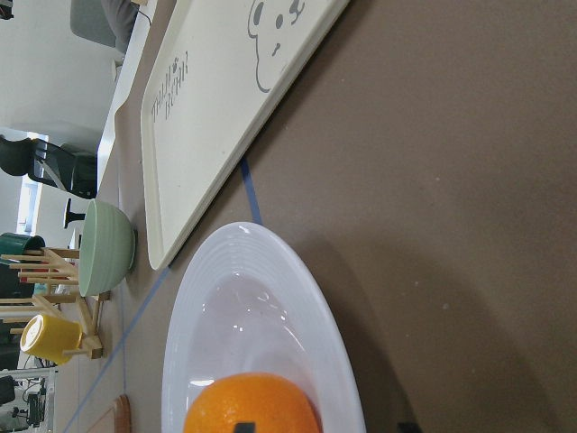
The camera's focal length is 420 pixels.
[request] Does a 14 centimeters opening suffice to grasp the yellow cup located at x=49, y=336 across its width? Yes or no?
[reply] Yes
